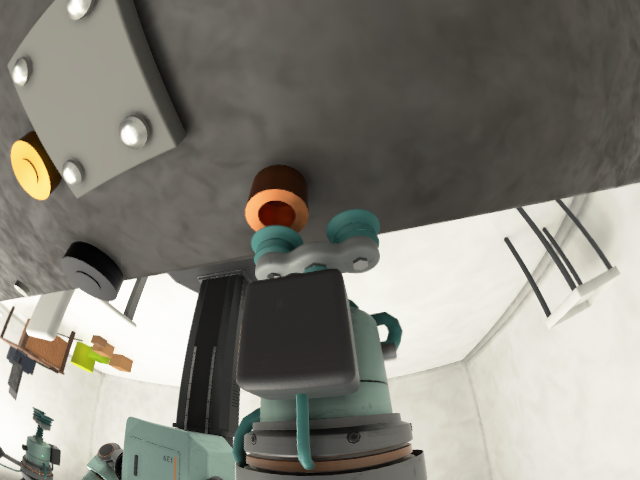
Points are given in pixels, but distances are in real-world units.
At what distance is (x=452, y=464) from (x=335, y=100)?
4788 mm

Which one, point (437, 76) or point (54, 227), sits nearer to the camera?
point (437, 76)

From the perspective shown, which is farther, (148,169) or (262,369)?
(148,169)

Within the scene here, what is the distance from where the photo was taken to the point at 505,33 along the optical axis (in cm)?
9.2

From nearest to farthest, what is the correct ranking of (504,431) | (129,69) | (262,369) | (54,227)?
(262,369) → (129,69) → (54,227) → (504,431)

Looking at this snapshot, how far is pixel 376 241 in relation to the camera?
14.0 centimetres

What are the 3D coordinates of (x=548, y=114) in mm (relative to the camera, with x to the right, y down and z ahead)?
(186, -102, 129)

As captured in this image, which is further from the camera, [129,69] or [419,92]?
[419,92]

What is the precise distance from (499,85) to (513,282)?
2.459 metres

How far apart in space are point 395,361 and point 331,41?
357.9 centimetres

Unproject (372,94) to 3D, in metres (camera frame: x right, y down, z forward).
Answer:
(0.031, -0.086, 0.132)

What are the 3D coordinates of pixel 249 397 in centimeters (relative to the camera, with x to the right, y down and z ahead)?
(-132.6, 296.2, 401.5)

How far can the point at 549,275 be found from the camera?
5.186 feet

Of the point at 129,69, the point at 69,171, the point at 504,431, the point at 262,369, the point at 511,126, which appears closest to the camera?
the point at 262,369

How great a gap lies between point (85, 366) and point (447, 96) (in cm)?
528.8

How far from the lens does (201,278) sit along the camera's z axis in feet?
3.453

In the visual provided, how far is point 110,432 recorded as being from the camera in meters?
3.399

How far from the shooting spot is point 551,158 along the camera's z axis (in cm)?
15.8

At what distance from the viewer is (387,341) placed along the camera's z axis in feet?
0.324

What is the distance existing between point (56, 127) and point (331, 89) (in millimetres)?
195

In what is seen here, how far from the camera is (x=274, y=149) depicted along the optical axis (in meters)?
0.155

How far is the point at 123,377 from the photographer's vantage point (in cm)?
451.3

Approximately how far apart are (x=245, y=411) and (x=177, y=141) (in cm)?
508.0
